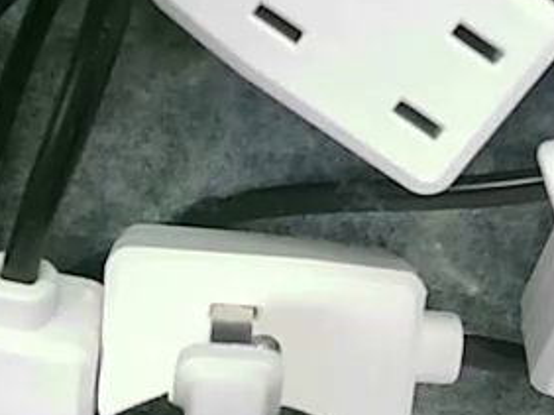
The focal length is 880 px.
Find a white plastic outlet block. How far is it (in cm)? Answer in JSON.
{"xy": [338, 329], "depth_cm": 14.3}
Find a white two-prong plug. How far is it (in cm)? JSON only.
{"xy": [230, 388], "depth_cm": 11.7}
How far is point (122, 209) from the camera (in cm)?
15.3
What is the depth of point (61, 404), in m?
0.148
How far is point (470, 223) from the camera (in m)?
0.144
